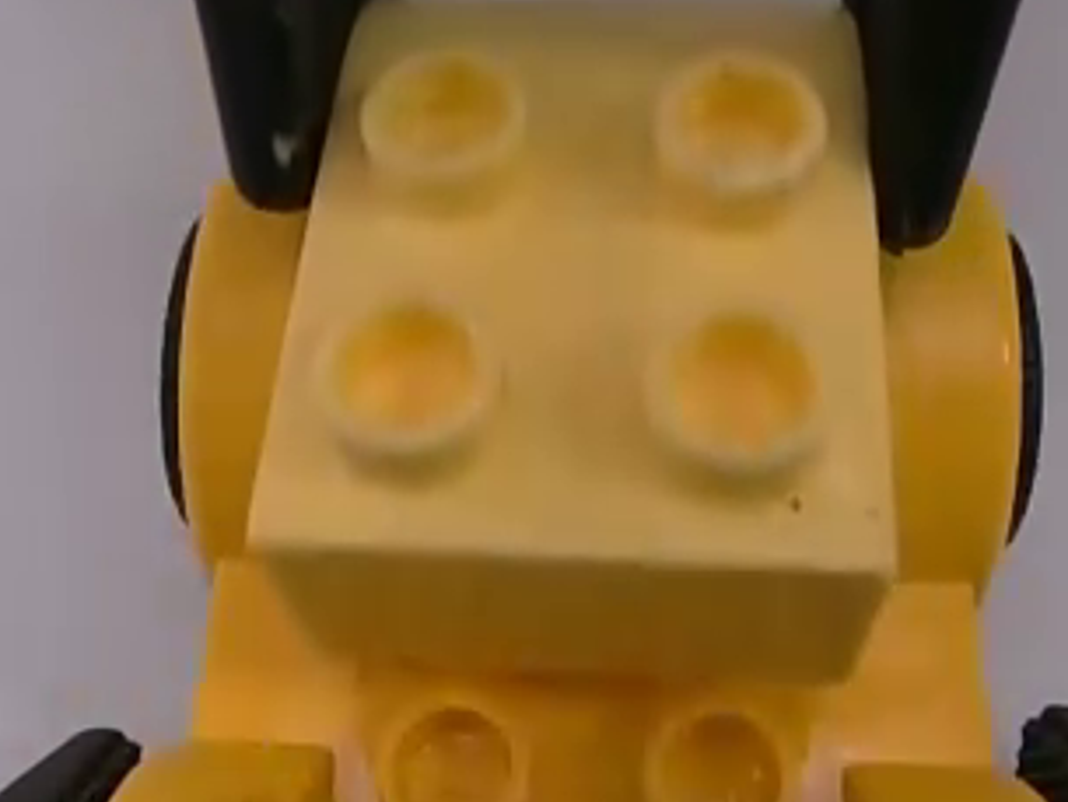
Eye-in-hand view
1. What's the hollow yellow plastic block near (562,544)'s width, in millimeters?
About 34 millimeters
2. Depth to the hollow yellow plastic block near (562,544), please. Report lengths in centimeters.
About 7.2 centimeters
